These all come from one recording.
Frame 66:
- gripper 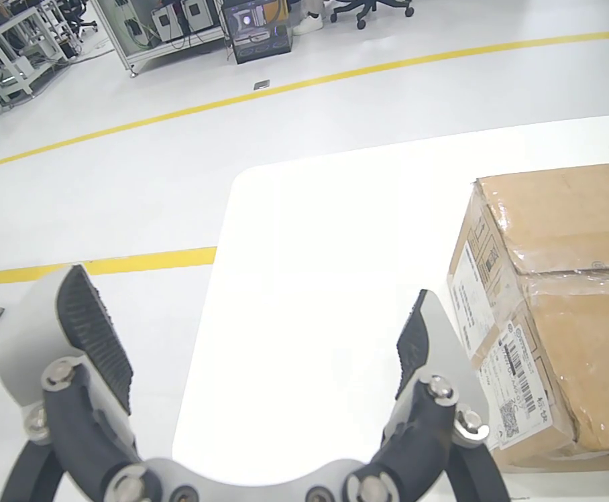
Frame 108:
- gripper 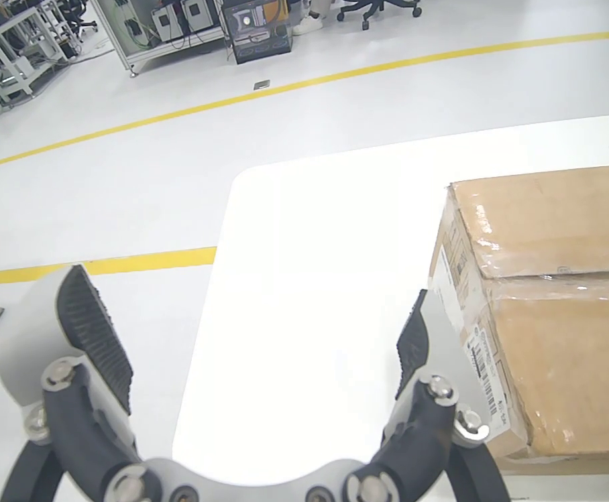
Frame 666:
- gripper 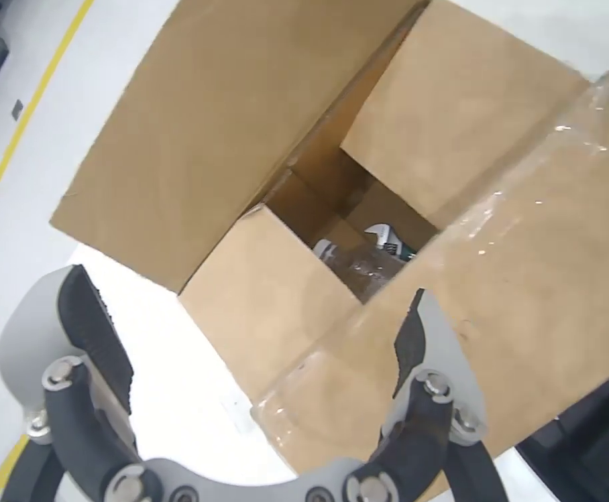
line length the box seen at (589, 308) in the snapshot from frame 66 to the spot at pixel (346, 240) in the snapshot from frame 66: 0.3m
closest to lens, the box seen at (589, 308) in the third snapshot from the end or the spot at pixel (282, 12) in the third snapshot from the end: the box seen at (589, 308) in the third snapshot from the end
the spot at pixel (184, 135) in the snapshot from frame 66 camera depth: 2.1m
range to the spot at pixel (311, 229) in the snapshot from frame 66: 0.6m
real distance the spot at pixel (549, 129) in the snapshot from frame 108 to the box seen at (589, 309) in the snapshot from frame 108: 0.5m
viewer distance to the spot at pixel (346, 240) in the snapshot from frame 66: 0.5m
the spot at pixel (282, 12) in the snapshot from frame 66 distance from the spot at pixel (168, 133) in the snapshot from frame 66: 1.3m
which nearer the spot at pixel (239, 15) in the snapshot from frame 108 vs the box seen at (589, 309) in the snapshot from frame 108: the box seen at (589, 309) in the snapshot from frame 108
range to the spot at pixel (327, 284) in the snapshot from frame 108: 0.5m
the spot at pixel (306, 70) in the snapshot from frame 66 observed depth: 2.4m
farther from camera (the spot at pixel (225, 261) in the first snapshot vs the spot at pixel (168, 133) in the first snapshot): the spot at pixel (168, 133) in the first snapshot
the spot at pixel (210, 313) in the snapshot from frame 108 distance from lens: 0.5m
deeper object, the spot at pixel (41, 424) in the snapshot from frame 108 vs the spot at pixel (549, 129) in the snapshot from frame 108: the spot at pixel (549, 129) in the snapshot from frame 108
